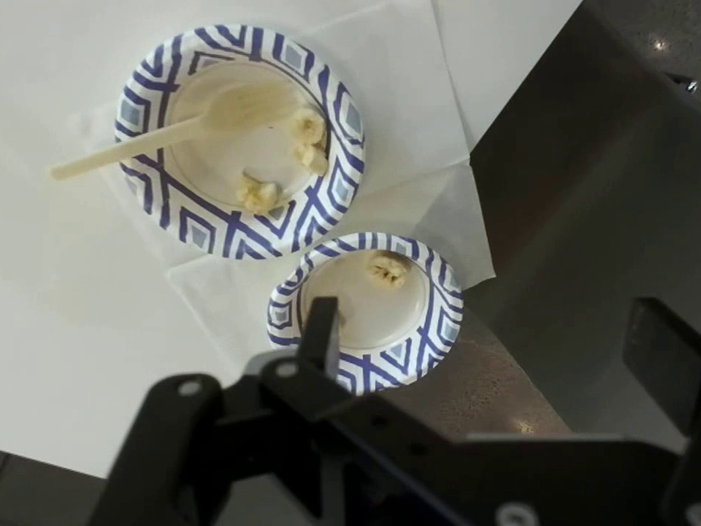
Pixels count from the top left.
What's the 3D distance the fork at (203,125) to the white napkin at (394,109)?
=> 12.9 cm.
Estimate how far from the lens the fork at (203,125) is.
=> 35.7 cm.
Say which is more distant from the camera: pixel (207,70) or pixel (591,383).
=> Pixel (591,383).
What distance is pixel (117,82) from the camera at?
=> 35.1 cm.
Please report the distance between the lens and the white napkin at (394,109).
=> 37.1 cm.
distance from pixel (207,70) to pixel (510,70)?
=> 20.2 cm.
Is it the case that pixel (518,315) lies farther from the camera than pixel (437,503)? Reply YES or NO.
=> YES.
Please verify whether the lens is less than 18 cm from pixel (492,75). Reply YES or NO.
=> NO.
